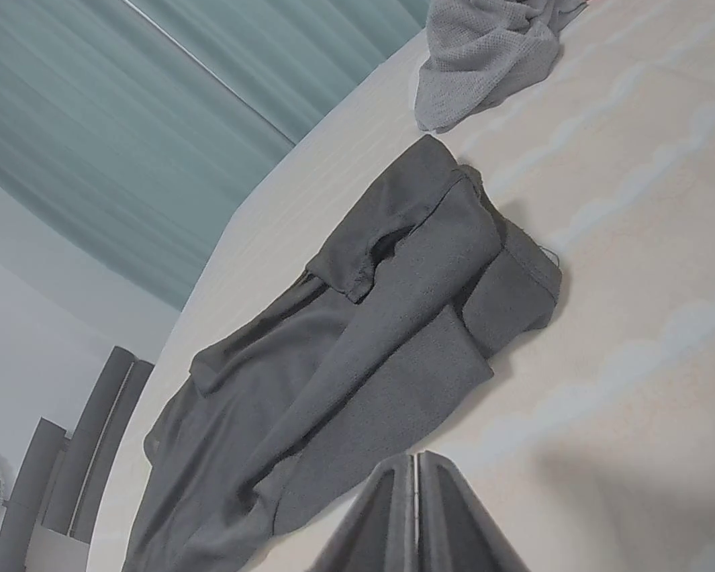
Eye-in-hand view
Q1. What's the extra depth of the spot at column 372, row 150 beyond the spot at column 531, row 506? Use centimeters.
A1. 37.7 cm

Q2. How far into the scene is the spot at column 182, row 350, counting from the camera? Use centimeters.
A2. 71.3 cm

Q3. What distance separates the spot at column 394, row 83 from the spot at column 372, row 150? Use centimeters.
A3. 31.0 cm

